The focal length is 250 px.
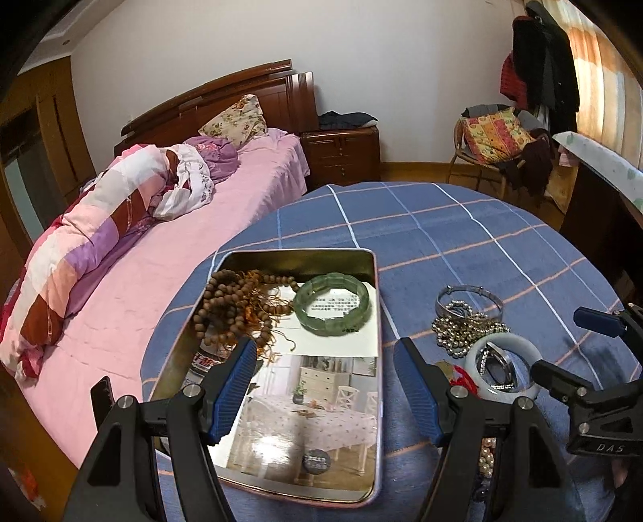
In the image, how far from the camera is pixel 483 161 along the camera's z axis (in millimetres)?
1036

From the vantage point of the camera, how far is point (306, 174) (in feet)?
5.07

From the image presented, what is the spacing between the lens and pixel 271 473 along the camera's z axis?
0.403ft

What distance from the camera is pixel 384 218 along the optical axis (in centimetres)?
32.4

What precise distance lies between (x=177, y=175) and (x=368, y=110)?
1.54 meters

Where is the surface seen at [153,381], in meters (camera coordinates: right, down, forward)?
(-0.162, 0.099, 0.179)

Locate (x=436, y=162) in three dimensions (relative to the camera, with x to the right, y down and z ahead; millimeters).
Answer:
(1007, -1033, 1886)

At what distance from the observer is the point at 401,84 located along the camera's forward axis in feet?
4.73

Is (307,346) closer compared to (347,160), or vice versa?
(307,346)

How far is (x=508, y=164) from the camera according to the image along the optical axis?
911 millimetres

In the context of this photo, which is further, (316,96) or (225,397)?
(316,96)

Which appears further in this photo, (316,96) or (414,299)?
(316,96)

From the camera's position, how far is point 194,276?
0.935ft

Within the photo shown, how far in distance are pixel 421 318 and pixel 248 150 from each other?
5.047 ft

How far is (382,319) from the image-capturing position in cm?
21.7

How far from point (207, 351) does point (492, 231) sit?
1.210 feet

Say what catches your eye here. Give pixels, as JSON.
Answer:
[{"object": "whole tin", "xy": [374, 321]}]

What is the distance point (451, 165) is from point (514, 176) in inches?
16.10
